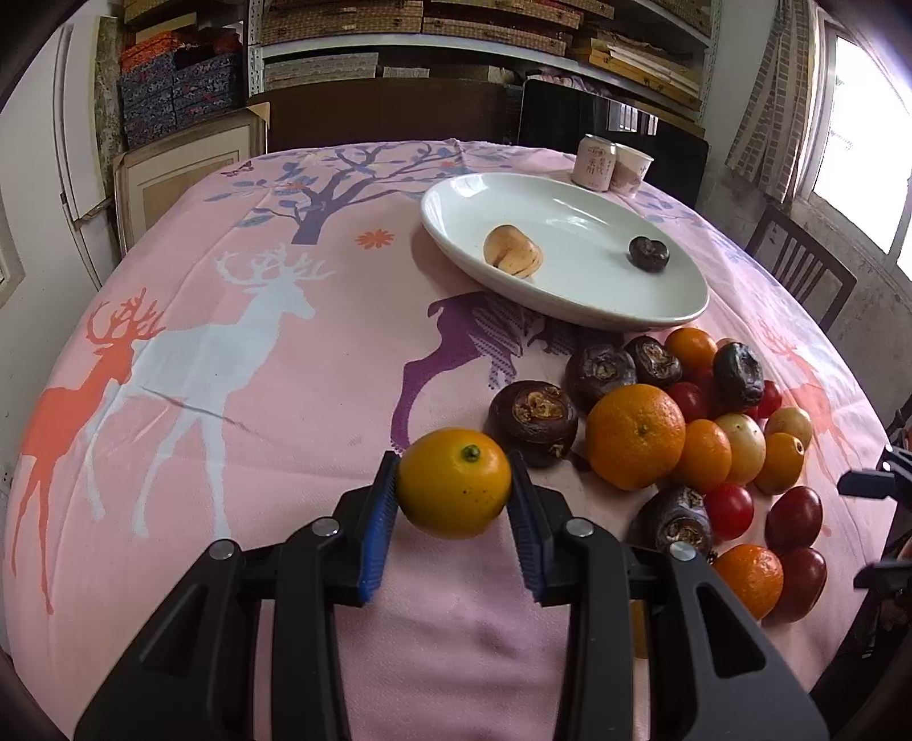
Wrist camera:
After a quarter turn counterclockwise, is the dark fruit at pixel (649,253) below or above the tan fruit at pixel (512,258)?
above
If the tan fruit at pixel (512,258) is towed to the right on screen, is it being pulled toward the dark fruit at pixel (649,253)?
yes
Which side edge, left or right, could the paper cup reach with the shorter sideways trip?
right
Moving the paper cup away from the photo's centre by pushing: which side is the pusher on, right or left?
left
